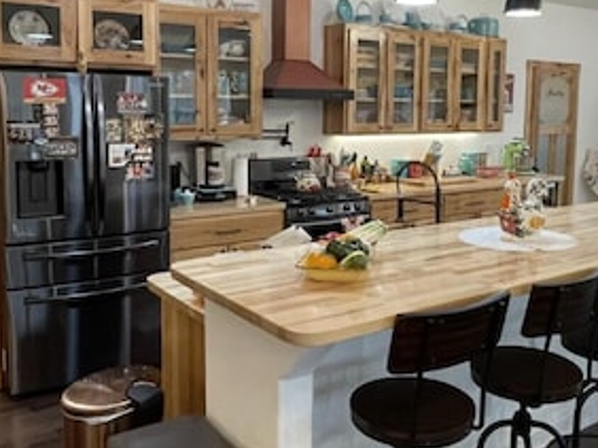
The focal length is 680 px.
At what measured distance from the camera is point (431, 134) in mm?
6062

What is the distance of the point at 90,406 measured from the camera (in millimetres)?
2350

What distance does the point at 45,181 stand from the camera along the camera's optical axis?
3.65 metres

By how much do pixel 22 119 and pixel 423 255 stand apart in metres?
2.18

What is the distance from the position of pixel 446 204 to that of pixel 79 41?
10.2 feet

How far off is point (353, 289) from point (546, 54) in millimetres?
5537

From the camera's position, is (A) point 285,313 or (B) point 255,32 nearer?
(A) point 285,313

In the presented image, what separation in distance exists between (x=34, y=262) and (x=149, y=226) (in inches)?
24.7

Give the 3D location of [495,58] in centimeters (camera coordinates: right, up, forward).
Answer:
(177, 150, 590)

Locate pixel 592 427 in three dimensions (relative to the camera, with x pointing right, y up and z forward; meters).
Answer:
(1.49, -1.02, 3.39)

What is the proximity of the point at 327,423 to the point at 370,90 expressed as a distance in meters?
3.48

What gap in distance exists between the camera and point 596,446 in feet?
10.5

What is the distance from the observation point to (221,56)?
450cm

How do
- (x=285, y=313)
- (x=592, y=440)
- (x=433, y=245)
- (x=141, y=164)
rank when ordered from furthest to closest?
(x=141, y=164) > (x=592, y=440) > (x=433, y=245) > (x=285, y=313)

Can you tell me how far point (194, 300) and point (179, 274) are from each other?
0.22m

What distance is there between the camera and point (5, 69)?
3.57m

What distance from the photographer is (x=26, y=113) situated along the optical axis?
349 centimetres

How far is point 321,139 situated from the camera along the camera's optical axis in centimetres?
544

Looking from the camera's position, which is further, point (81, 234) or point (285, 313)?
point (81, 234)

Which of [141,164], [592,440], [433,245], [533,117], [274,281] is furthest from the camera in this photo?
[533,117]

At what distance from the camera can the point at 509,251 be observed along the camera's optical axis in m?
2.63

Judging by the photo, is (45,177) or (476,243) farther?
(45,177)

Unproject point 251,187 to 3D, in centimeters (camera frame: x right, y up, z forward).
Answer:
(-34, 28, 509)
